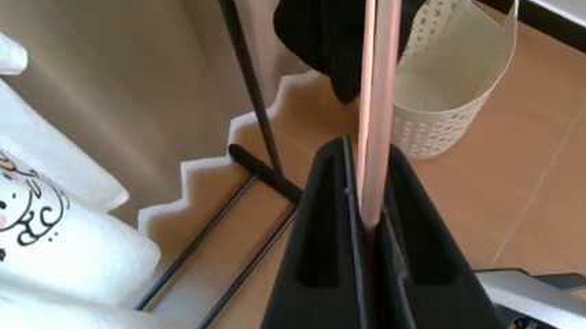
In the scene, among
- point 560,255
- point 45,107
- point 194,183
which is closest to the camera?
point 45,107

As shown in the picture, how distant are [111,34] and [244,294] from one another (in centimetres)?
68.0

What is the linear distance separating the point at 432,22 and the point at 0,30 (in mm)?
1002

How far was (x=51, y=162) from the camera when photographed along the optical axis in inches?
28.27

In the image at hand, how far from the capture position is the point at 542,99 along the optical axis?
4.282 feet

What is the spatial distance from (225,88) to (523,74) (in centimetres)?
91.6

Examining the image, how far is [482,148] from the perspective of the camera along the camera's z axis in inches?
49.57

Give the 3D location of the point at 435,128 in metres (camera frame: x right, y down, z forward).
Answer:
(0.350, -0.088, 1.064)

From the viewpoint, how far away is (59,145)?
742 millimetres

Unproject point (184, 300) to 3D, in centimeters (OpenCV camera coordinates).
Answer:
(-27.4, 35.1, 116.0)

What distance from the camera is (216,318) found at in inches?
44.56

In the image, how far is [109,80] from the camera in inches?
35.82

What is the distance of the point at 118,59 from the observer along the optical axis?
89.9 cm

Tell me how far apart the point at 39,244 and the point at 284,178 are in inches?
28.20

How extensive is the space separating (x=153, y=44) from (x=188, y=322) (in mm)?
675

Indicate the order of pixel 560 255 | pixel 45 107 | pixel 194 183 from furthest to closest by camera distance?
pixel 194 183
pixel 560 255
pixel 45 107

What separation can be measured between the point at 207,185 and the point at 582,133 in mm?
1106

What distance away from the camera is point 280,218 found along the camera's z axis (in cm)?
122.6

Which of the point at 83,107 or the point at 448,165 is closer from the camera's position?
the point at 83,107

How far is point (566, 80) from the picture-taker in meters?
1.325

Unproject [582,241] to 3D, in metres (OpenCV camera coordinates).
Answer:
(0.761, 0.204, 1.103)

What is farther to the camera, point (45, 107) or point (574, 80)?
point (574, 80)
